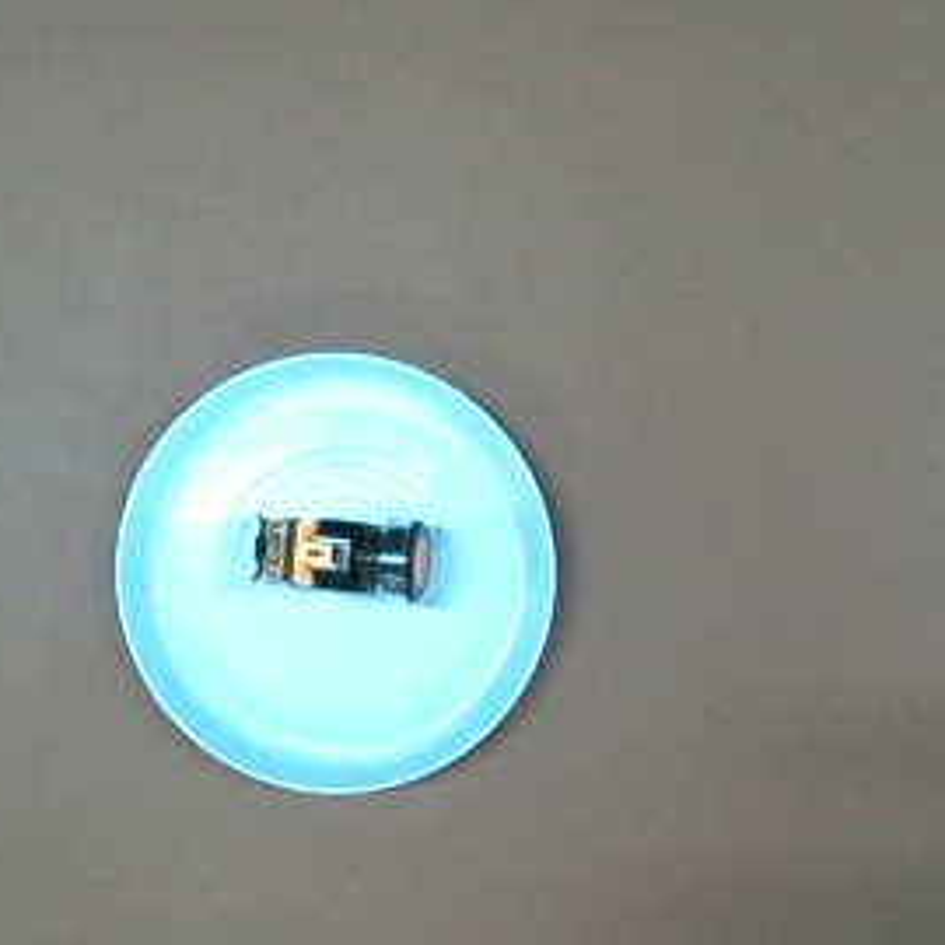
Q1. To spot the light blue plate at (232,698) near the beginning of an edge-to-edge sweep of the photo, should the sweep begin at the left or right edge?
A1. left

Q2. To group a napkin with the light blue plate at (232,698), which side of the photo, right or left, should it be placed on?
A2. left

